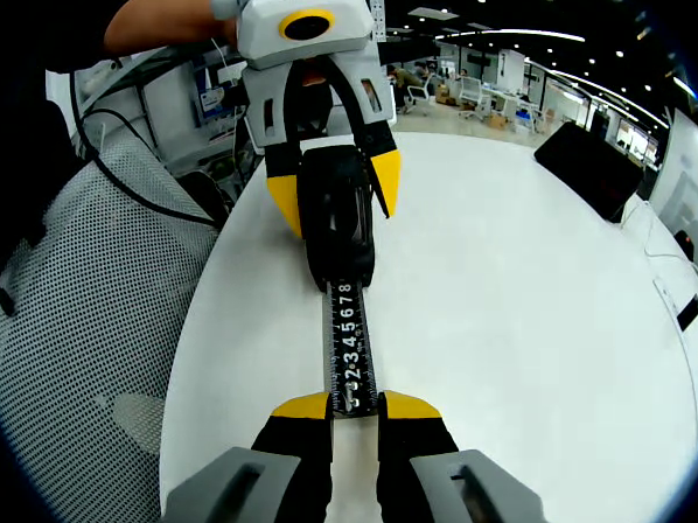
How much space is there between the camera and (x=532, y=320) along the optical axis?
14.5 centimetres

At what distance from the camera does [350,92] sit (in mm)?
136

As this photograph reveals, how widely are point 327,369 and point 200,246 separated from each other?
0.19m

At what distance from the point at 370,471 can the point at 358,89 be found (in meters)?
0.23

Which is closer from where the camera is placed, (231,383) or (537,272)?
(231,383)

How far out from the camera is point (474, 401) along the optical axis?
114 mm

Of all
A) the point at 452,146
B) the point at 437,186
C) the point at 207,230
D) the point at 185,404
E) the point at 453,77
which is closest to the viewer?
the point at 185,404

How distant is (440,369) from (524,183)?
1.051 ft

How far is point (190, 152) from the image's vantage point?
3.121 ft

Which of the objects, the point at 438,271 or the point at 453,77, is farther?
the point at 453,77

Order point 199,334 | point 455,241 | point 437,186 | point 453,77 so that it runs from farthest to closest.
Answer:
point 453,77, point 437,186, point 455,241, point 199,334

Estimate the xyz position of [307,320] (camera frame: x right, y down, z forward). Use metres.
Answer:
(-0.028, 0.040, 0.163)

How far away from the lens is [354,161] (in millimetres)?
150

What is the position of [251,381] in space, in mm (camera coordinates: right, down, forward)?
(-61, 74, 133)

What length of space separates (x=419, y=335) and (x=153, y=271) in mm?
226

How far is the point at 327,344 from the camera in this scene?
0.490 ft

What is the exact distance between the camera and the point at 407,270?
0.19 meters

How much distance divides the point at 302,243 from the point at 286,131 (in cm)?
10.2

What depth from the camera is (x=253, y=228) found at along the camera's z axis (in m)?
0.24

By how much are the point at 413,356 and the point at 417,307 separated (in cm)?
3.7

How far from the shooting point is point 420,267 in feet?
0.62

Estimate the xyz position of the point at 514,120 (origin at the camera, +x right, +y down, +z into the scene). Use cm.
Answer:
(260.3, -228.9, 281.6)

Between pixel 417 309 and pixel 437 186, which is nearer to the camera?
pixel 417 309
